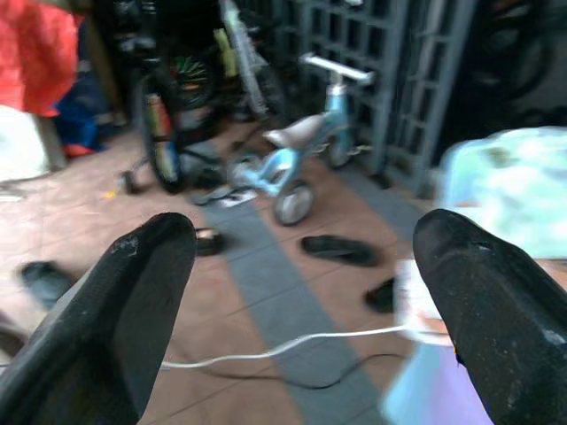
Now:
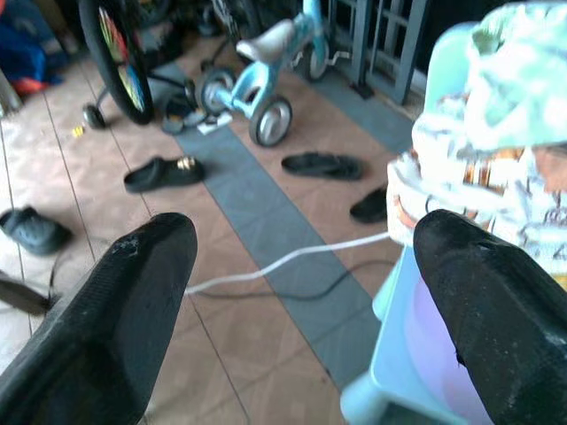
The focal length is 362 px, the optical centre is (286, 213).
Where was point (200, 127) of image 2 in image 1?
[225, 202]
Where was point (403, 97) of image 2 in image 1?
[420, 191]
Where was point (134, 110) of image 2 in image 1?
[166, 180]
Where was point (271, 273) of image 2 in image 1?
[278, 355]
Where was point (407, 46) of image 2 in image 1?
[425, 146]
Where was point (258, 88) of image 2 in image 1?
[283, 171]
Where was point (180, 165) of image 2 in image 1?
[202, 235]
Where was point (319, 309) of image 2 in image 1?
[325, 401]
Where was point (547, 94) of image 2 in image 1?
[553, 211]
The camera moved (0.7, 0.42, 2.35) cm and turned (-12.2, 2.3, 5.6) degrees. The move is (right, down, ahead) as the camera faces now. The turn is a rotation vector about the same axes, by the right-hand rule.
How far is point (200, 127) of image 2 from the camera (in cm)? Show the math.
In image 1: (225, 202)
Lens distortion: small
Corrected for the turn = (225, 202) rotated by (12.2, -2.3, -5.6) degrees = (203, 130)
Disparity in x = 203 - 200 = 3 px, too small to triangulate
Depth by eye ~ 129.2 cm
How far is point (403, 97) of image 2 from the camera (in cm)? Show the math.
In image 1: (420, 191)
Lens distortion: small
Corrected for the turn = (420, 191) rotated by (12.2, -2.3, -5.6) degrees = (402, 100)
Disparity in y = 100 - 97 = 3 px, too small to triangulate
Depth by eye ~ 123.6 cm
